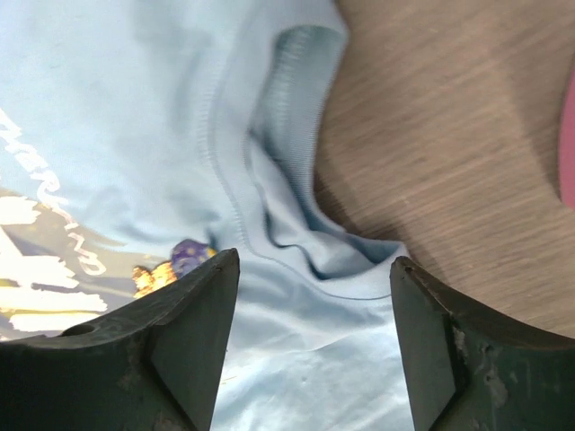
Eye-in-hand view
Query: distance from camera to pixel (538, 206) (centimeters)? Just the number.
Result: 18.1
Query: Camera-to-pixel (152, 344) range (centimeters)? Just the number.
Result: 7.5
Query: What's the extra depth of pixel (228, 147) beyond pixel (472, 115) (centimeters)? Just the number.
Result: 3.5
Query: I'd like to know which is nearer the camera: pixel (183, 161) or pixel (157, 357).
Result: pixel (157, 357)
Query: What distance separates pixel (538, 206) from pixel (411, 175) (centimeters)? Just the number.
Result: 6.4
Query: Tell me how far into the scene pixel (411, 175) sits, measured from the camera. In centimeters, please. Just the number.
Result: 19.2
